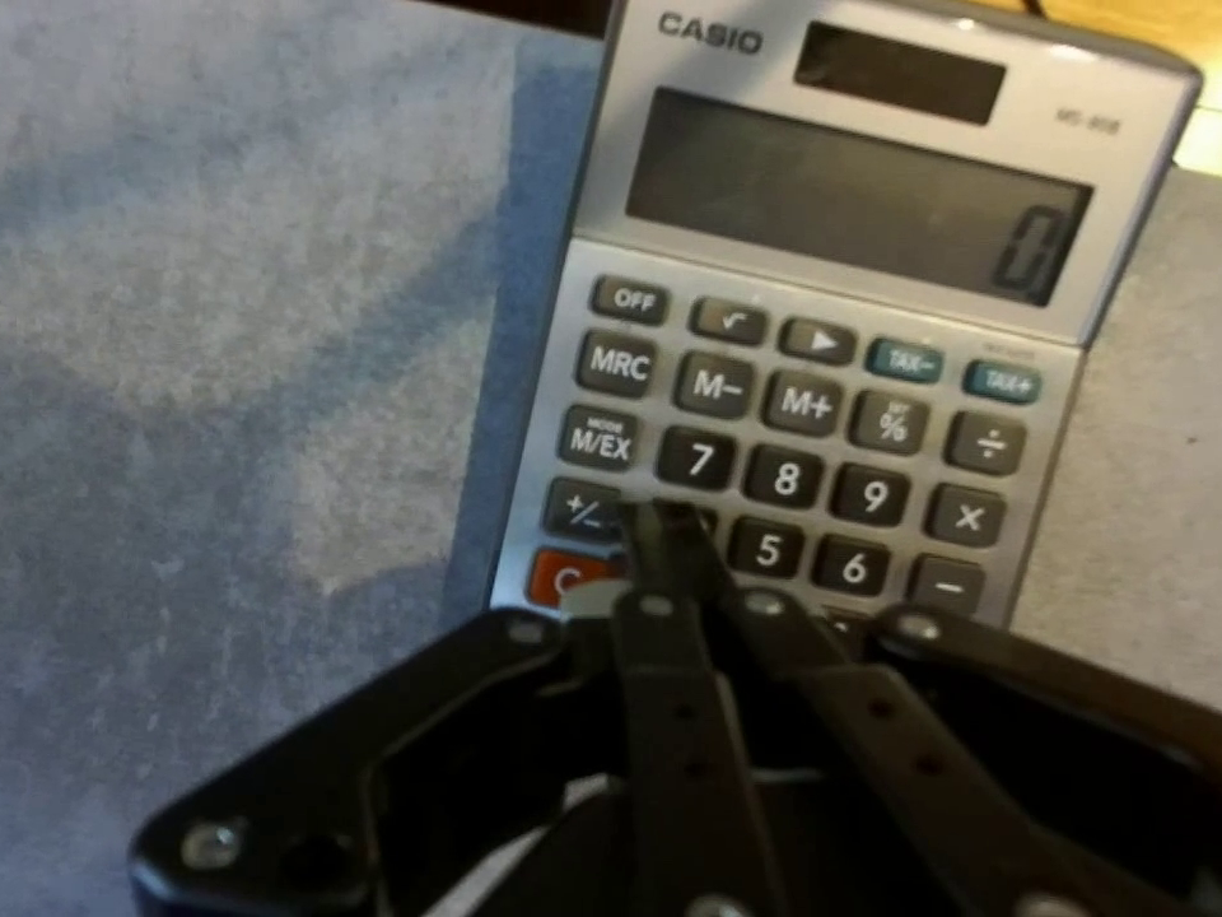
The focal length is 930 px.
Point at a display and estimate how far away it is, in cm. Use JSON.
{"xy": [754, 176], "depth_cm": 17.1}
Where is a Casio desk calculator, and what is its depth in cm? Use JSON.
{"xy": [872, 163], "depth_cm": 17.0}
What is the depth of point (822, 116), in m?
0.167
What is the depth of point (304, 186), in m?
0.186
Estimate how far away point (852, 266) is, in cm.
17.5
